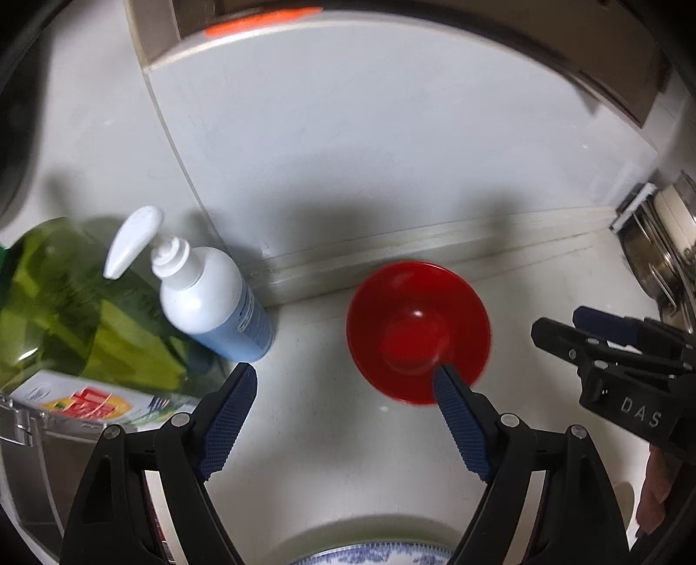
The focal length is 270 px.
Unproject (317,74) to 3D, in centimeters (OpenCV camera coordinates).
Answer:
(-1.4, -11.4, 10.2)

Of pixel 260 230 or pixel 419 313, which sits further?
pixel 419 313

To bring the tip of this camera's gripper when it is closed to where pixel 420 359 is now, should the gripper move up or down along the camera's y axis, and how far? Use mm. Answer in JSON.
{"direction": "down", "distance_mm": 22}

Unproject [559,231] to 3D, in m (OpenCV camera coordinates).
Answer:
(0.328, -0.098, 0.303)

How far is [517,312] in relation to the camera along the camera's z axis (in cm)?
26.5

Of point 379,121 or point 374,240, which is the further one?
point 374,240

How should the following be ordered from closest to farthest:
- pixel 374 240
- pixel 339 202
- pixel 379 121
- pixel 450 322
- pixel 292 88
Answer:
1. pixel 292 88
2. pixel 379 121
3. pixel 339 202
4. pixel 450 322
5. pixel 374 240

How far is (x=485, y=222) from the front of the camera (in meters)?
0.260

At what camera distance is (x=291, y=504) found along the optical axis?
17.9cm

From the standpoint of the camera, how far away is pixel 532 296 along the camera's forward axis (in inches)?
10.80

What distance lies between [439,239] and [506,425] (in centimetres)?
22.1

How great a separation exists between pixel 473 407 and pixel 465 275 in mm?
235

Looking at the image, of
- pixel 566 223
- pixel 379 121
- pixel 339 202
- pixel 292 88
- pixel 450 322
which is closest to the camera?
pixel 292 88

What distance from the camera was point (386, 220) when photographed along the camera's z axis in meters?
0.229

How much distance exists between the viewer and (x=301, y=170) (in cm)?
16.0

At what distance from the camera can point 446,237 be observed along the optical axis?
0.259 m

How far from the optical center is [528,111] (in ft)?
0.444

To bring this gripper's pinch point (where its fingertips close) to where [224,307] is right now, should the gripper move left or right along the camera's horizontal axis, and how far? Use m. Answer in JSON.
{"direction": "left", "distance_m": 0.073}

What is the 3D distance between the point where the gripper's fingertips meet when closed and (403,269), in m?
0.112

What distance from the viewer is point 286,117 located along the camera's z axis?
4.82 inches

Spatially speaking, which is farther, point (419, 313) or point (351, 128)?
point (419, 313)

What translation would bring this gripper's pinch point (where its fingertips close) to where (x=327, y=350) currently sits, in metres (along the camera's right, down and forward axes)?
(-0.016, 0.017, 0.114)

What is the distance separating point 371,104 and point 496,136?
0.363 ft

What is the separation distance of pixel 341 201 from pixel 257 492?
26.0 centimetres

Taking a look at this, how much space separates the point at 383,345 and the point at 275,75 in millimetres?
216

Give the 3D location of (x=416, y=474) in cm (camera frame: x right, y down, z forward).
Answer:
(6.3, 16.0, 19.3)

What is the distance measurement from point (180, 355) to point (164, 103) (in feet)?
0.560
